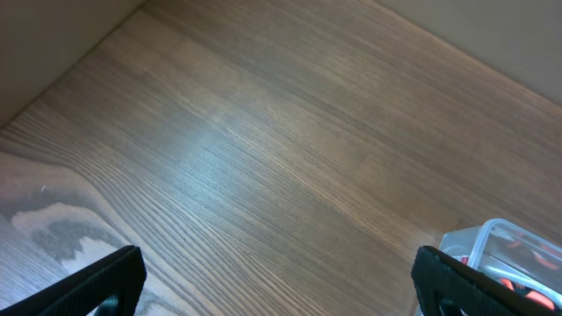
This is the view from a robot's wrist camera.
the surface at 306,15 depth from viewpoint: 518 mm
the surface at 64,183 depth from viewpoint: 397 mm
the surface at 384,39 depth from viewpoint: 512 mm
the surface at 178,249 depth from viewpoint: 381 mm
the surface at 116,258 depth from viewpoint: 81 mm
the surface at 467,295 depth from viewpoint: 69 mm
